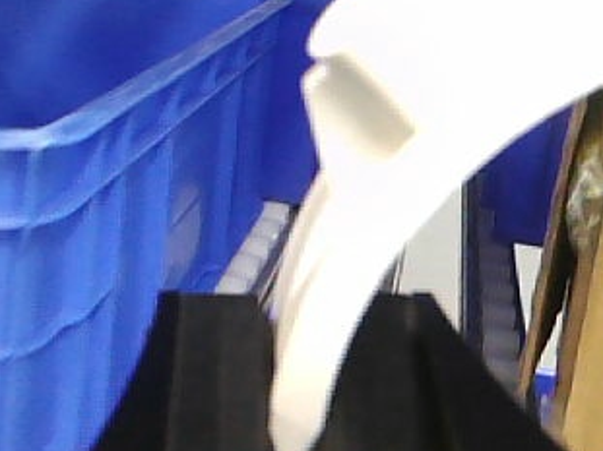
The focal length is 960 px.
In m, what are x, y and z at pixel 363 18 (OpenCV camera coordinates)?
(0.007, -0.022, 0.101)

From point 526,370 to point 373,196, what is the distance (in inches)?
16.82

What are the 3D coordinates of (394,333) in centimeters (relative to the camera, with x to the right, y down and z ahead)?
(1.0, 1.2, 10.7)

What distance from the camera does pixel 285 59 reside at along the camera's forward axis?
686 millimetres

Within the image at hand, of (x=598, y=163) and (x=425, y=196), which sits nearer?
(x=425, y=196)

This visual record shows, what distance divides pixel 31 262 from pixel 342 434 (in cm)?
25.2

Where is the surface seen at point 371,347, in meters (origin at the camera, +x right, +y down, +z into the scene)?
(0.007, 0.013, 0.105)

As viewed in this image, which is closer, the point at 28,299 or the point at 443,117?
the point at 443,117

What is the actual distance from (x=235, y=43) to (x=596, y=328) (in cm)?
23.7

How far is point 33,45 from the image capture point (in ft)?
2.33

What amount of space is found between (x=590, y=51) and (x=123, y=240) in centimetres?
31.8

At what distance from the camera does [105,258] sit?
0.38m

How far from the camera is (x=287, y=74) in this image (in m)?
0.69

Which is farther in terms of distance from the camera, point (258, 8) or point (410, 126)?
point (258, 8)

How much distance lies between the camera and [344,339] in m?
0.10

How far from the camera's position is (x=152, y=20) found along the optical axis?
681 mm

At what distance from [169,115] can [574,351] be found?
0.653ft

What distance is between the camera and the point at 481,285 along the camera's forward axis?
2.189ft

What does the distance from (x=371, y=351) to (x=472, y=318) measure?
54.2 centimetres

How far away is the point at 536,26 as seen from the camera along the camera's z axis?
93mm

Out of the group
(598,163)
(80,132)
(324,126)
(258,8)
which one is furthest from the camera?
(258,8)

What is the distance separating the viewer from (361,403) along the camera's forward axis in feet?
0.32

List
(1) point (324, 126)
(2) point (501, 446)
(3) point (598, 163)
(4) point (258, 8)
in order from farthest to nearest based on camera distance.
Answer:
1. (4) point (258, 8)
2. (3) point (598, 163)
3. (1) point (324, 126)
4. (2) point (501, 446)
